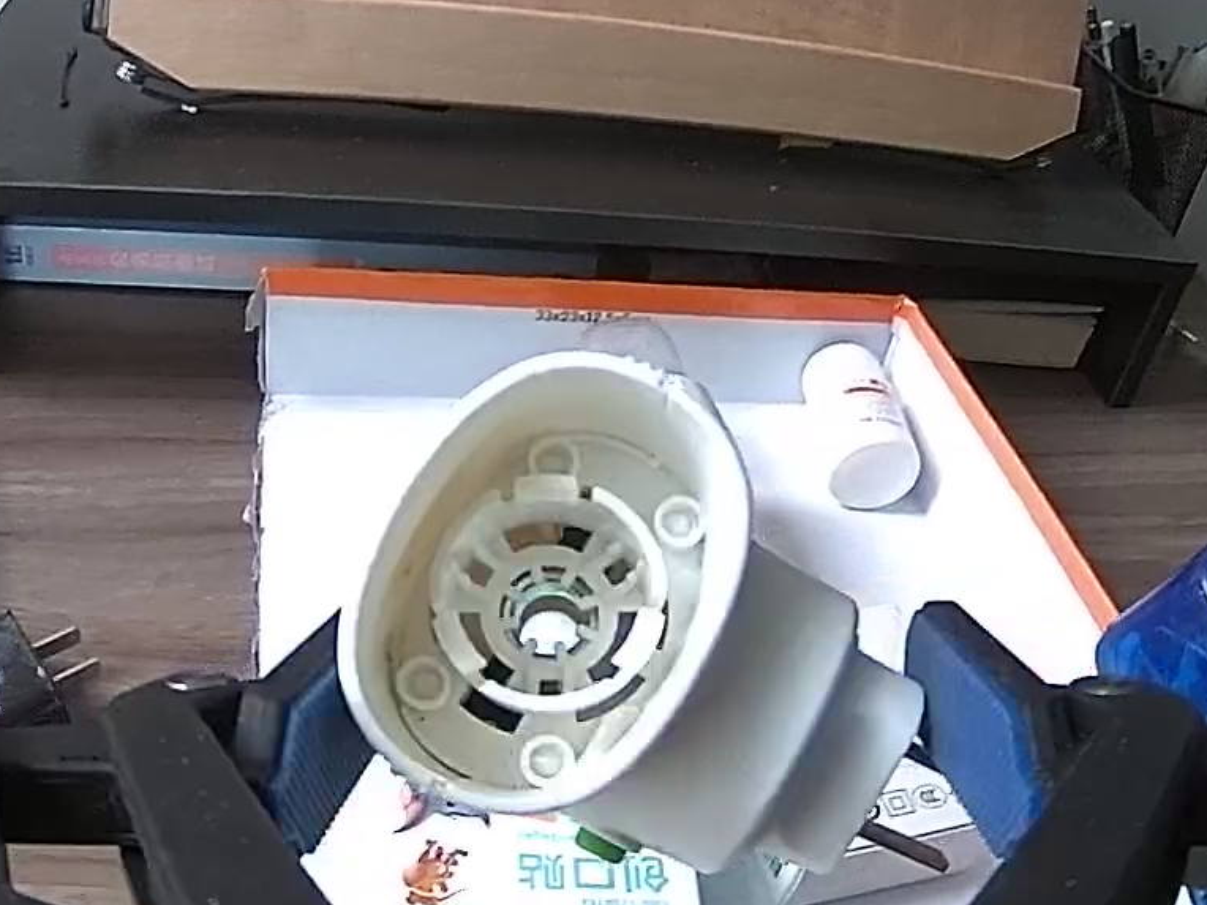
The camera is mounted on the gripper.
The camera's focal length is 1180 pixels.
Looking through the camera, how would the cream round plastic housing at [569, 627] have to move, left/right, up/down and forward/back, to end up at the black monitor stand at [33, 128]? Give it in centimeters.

left by 20.0 cm, up by 10.5 cm and forward by 22.6 cm

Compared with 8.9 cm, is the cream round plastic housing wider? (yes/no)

no

